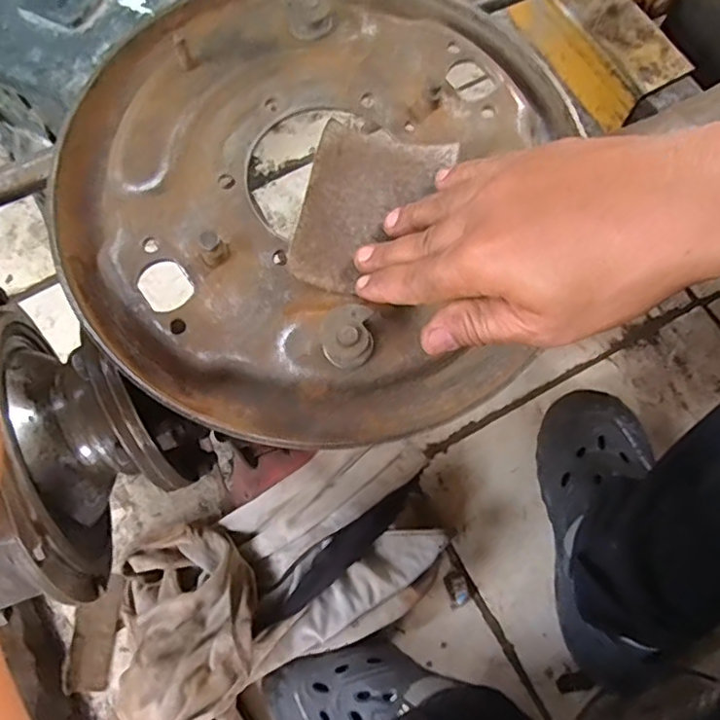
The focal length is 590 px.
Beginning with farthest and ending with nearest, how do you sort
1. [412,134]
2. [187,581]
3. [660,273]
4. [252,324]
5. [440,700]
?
1. [187,581]
2. [440,700]
3. [412,134]
4. [252,324]
5. [660,273]

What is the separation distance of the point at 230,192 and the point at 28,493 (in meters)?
0.19

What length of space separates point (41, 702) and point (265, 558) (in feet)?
0.86

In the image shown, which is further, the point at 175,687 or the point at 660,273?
the point at 175,687

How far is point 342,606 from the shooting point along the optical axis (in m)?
0.54

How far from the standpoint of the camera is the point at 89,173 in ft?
1.12

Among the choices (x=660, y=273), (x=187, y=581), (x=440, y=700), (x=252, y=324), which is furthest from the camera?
(x=187, y=581)

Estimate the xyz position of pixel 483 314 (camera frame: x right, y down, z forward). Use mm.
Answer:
(54, -20, 257)

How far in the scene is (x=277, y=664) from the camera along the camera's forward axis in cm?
53.2

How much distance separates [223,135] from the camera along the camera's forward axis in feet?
1.11

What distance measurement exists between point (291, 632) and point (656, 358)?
492mm

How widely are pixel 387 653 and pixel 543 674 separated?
0.16m

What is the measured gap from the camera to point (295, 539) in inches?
21.51

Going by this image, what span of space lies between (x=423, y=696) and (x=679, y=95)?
0.63 meters

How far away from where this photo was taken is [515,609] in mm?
603

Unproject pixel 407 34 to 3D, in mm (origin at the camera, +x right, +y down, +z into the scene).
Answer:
(29, -203, 366)

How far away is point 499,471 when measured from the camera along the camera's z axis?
2.126 ft

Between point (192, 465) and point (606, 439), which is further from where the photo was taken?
point (606, 439)

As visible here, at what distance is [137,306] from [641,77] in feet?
1.82

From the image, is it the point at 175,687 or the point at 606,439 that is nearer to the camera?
the point at 175,687

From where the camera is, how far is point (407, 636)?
1.969 feet

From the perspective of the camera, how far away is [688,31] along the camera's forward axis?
676 mm

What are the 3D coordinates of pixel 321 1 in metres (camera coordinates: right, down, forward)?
(-0.022, -0.209, 0.343)
